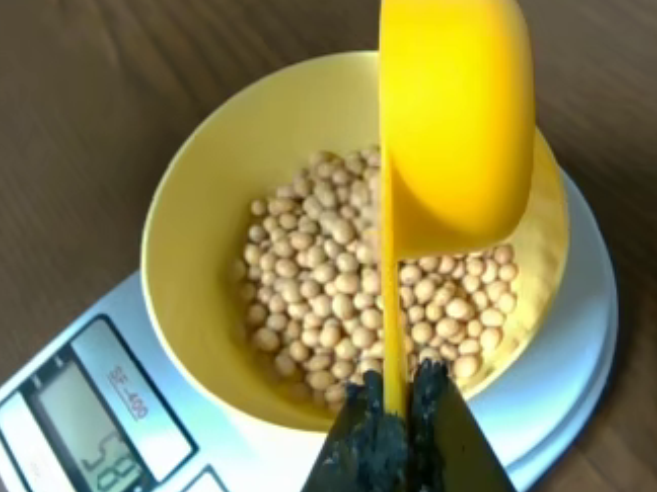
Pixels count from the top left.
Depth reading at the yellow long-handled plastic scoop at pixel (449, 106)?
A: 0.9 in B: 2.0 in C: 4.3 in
C
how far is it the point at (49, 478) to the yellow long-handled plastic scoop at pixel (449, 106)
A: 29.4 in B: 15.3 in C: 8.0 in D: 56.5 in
C
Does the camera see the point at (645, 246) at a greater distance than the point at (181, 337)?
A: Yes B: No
A
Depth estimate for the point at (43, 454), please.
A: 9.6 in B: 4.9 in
A
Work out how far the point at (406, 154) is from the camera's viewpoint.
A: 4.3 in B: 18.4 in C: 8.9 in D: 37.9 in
A
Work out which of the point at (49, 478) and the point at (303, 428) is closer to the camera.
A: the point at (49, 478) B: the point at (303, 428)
B
